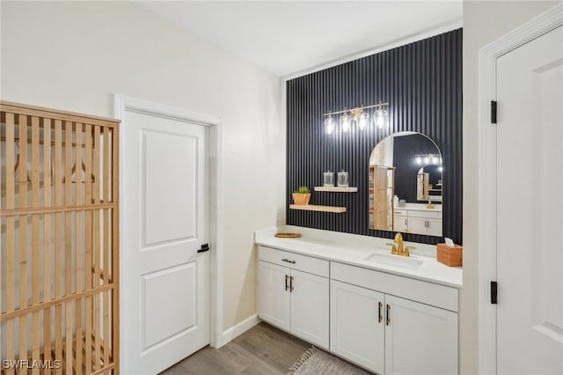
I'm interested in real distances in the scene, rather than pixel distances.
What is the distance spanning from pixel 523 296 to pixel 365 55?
89.6 inches

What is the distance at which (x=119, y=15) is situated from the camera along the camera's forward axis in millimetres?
1774

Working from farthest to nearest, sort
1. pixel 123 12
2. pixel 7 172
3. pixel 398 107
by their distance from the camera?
pixel 398 107, pixel 123 12, pixel 7 172

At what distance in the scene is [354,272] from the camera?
2078mm

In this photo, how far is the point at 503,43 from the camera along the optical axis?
3.68 ft

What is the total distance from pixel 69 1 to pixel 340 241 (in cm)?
276

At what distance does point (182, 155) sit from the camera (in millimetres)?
2215

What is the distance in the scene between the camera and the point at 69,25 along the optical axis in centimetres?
156

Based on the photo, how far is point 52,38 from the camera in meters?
1.50

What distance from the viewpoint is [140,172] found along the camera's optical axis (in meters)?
1.95

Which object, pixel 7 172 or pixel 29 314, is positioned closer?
pixel 7 172

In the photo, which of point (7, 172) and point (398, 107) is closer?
point (7, 172)

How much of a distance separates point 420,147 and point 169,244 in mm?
2250

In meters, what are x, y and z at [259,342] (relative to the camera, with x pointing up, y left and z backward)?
(-1.45, 0.21, -2.47)

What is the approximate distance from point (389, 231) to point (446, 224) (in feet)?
1.55

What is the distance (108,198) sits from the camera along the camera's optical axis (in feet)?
4.91

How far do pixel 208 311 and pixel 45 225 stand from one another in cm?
162

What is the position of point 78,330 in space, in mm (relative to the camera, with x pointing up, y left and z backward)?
(-725, 1029, -1346)

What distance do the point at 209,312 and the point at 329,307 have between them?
1106 millimetres

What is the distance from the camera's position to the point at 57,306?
4.20 feet

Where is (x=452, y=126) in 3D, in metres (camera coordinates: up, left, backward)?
(0.49, -1.37, -2.12)

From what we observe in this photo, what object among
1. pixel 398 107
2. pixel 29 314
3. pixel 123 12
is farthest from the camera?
pixel 398 107

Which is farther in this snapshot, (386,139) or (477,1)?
(386,139)
